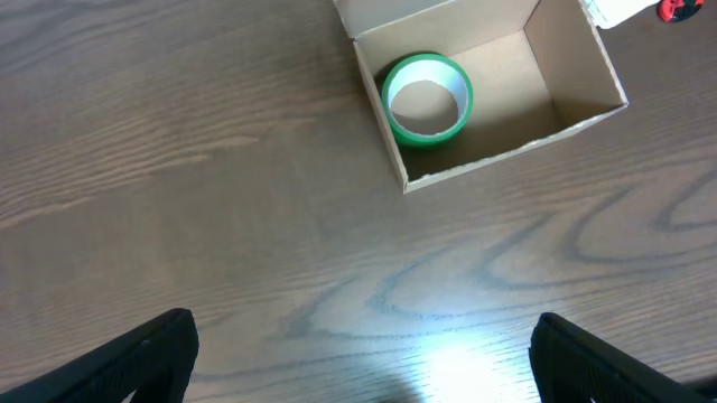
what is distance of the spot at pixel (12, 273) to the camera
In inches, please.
17.4in
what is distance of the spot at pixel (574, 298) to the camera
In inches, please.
14.7in
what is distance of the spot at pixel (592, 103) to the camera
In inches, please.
13.4in
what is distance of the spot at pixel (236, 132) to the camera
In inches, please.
16.8in
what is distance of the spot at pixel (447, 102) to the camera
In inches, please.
15.9in
